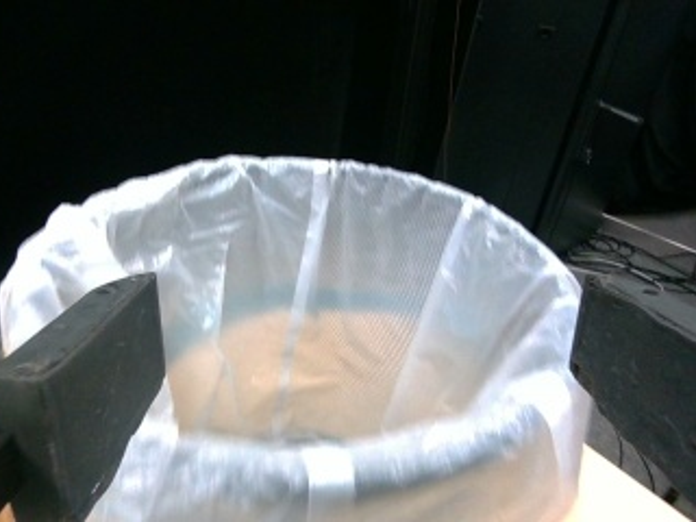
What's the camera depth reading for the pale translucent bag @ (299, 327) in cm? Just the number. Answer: 33
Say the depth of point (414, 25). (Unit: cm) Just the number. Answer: 139
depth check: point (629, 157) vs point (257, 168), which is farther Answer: point (629, 157)
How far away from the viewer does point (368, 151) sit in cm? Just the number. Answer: 157
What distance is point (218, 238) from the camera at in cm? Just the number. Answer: 29
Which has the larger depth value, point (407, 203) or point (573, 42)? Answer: point (573, 42)
